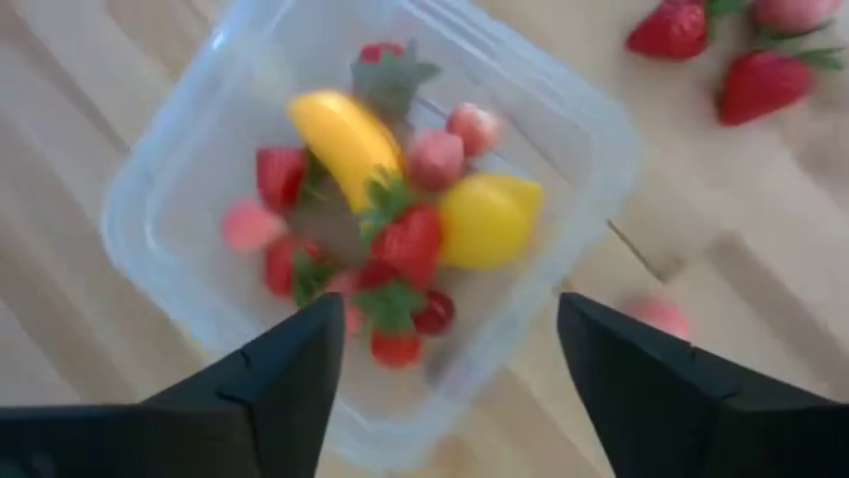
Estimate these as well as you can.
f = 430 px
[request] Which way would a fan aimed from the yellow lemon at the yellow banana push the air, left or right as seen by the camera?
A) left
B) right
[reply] A
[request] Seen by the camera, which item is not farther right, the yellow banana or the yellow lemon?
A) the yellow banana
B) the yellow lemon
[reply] A
